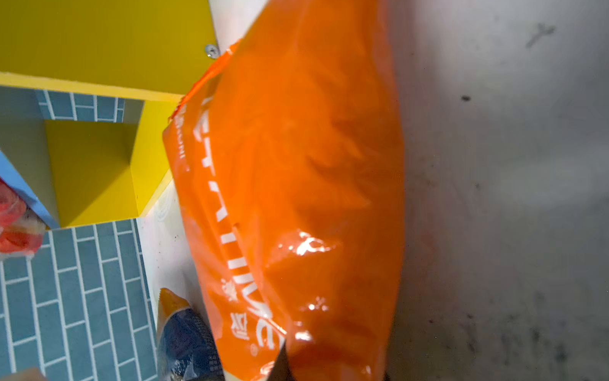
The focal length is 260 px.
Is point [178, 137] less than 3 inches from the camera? no
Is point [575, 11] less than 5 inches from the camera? yes
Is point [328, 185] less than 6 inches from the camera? yes
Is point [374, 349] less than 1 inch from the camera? no
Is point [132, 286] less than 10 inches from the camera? no
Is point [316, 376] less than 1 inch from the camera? no
